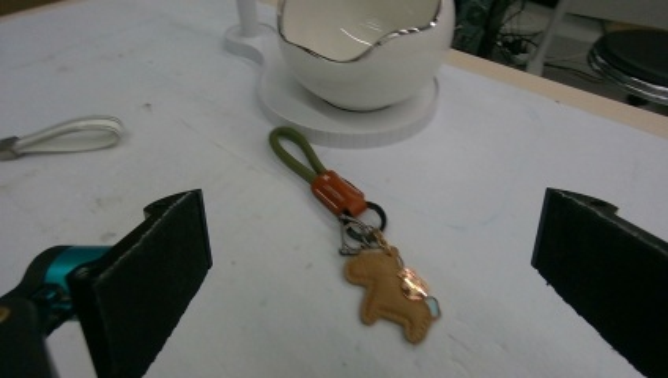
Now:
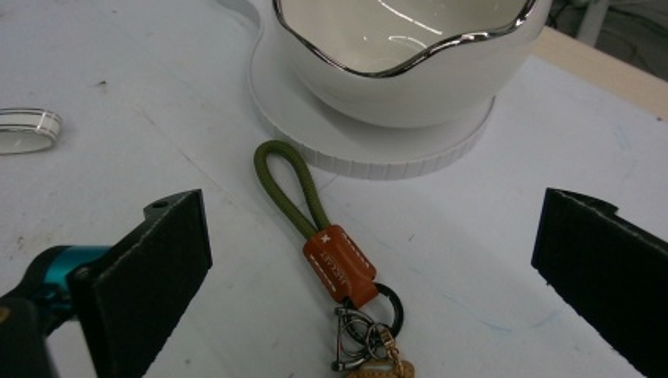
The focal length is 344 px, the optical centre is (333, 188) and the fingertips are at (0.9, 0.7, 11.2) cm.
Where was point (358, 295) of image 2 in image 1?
[353, 207]
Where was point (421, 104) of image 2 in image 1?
[382, 83]
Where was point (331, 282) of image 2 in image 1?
[333, 203]
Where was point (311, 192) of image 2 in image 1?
[312, 155]
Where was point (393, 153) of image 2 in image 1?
[369, 127]
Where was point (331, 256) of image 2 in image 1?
[331, 187]
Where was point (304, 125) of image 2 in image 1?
[303, 114]
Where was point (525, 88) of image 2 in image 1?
[462, 90]
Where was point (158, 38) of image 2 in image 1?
[185, 76]
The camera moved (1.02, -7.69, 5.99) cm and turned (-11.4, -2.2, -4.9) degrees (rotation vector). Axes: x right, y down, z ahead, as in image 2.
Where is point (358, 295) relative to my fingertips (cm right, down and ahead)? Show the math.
Match in image 1: (353, 207)
Lens distortion: small
With the camera's turn undone = (353, 207) rotated by (11.4, 2.2, 4.9) degrees = (368, 140)
Disparity in y = 140 - 295 = -155 px
Pixels from centre = 140 - 188 = -48 px
Depth = (focal length · move down - pixels from centre · move ahead) / disparity = (344 · (-7.69) - (-48) · 5.99) / (-155) = (-2645.36 - (-287.52)) / (-155) = -2357.84 / (-155) = 15.2 cm
Right of the camera = (x - centre x) · depth / focal length = (358 - 333) · 15.2 / 344 = 1.1 cm
Down from the camera = (y - centre y) · depth / focal length = (295 - 188) · 15.2 / 344 = 4.7 cm
Offset = (right, down, depth) - fingertips = (1.1, 4.7, 15.2) - (0.9, 0.7, 11.2) = (0.2, 4.0, 4.0) cm
Is that point where the fingertips would close? no
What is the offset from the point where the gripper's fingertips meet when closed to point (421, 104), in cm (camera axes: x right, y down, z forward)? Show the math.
Match in image 1: (382, 83)
Lens distortion: small
With the camera's turn undone = (382, 83) rotated by (11.4, 2.2, 4.9) degrees = (413, 7)
Disparity in y = 7 - 104 = -97 px
Pixels from centre = 7 - 188 = -181 px
Depth = (focal length · move down - pixels from centre · move ahead) / disparity = (344 · (-7.69) - (-181) · 5.99) / (-97) = (-2645.36 - (-1084.19)) / (-97) = -1561.17 / (-97) = 16.1 cm
Right of the camera = (x - centre x) · depth / focal length = (421 - 333) · 16.1 / 344 = 4.1 cm
Down from the camera = (y - centre y) · depth / focal length = (104 - 188) · 16.1 / 344 = -3.9 cm
Offset = (right, down, depth) - fingertips = (4.1, -3.9, 16.1) - (0.9, 0.7, 11.2) = (3.2, -4.6, 4.9) cm
Is that point where the fingertips would close? no
